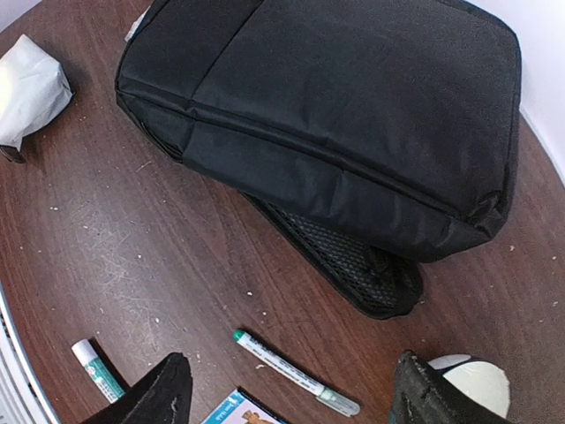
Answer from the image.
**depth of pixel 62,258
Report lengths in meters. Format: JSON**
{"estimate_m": 0.249}

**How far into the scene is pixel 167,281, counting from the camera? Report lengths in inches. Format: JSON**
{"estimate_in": 9.9}

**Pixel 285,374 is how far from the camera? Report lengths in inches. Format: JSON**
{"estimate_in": 9.0}

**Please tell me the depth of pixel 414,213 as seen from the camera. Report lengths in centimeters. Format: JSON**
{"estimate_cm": 21.6}

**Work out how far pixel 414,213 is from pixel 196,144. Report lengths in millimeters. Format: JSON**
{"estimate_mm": 182}

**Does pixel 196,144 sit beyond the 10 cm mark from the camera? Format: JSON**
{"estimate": true}

